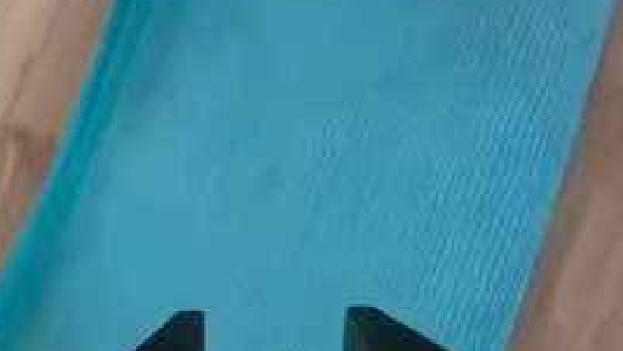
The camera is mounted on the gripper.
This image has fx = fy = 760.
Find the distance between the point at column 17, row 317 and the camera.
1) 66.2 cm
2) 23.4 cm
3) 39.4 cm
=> 2) 23.4 cm
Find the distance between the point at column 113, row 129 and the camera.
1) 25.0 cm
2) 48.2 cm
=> 1) 25.0 cm
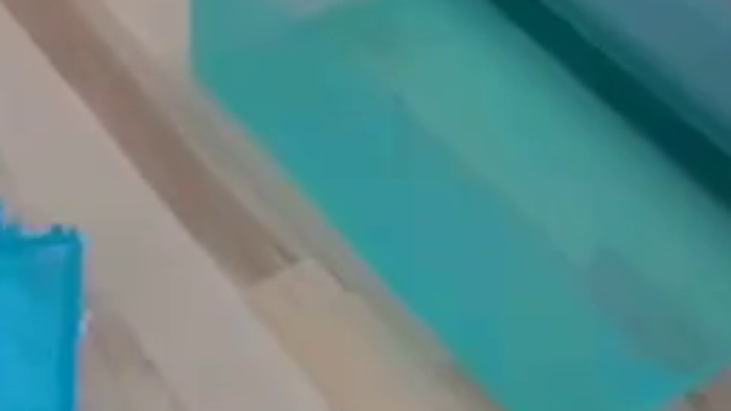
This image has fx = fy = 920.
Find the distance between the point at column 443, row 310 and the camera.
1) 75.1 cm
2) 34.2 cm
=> 2) 34.2 cm
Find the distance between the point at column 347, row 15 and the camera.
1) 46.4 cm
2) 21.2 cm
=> 1) 46.4 cm
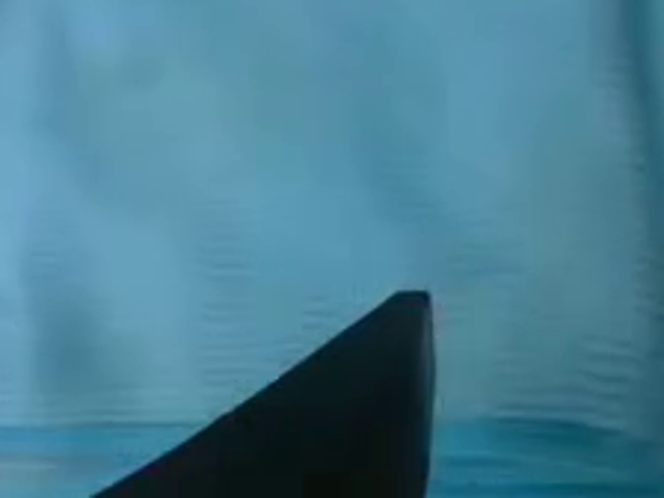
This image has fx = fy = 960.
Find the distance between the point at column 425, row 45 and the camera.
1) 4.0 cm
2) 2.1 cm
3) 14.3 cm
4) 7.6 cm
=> 3) 14.3 cm
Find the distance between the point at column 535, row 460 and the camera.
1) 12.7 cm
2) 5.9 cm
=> 1) 12.7 cm
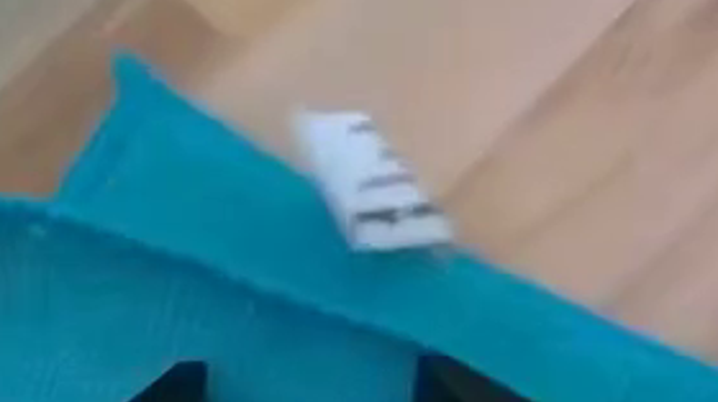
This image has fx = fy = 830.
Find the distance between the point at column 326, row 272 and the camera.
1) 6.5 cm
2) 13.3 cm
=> 2) 13.3 cm
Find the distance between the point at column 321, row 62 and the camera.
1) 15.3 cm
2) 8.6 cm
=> 1) 15.3 cm
